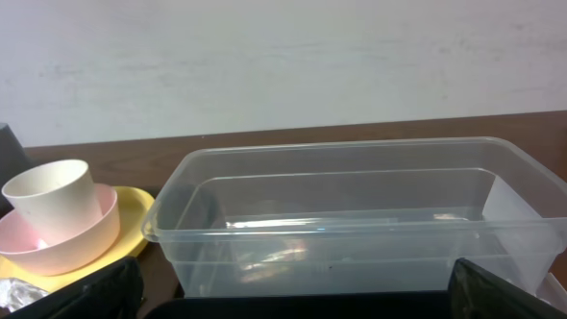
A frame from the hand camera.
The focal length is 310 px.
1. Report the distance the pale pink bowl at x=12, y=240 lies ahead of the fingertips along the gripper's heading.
17.8 centimetres
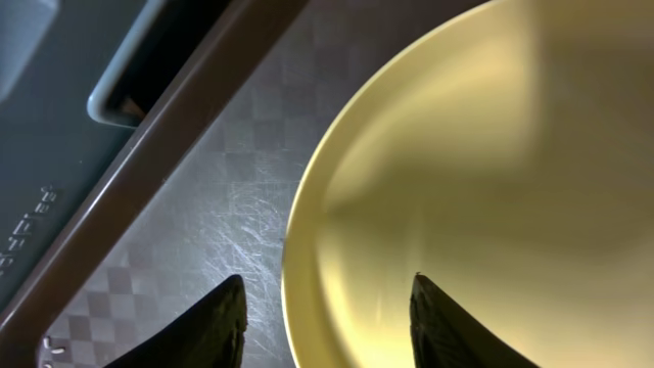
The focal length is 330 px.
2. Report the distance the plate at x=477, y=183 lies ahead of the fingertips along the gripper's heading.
3.3 centimetres
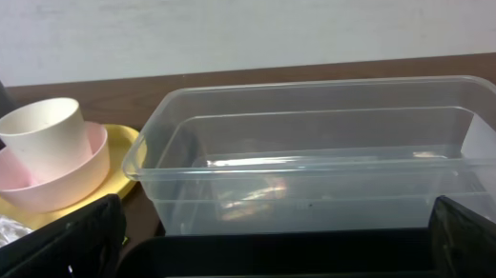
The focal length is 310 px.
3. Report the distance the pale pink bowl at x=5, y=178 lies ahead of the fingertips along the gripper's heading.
18.3 centimetres
